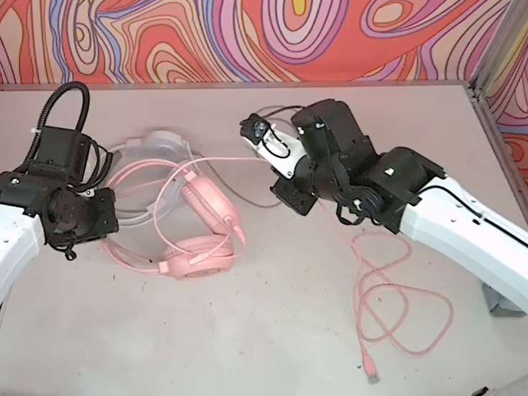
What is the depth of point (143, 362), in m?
0.84
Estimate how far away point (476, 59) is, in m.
1.25
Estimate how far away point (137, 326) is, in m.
0.88
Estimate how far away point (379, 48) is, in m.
1.21
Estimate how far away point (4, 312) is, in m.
0.88
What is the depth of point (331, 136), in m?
0.59
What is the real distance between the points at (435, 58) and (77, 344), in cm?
99.5
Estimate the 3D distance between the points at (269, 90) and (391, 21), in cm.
31.3
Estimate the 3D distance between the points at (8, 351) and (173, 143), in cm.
45.2
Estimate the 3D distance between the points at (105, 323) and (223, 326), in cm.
19.9
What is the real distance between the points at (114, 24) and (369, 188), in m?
0.77
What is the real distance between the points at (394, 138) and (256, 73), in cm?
35.0
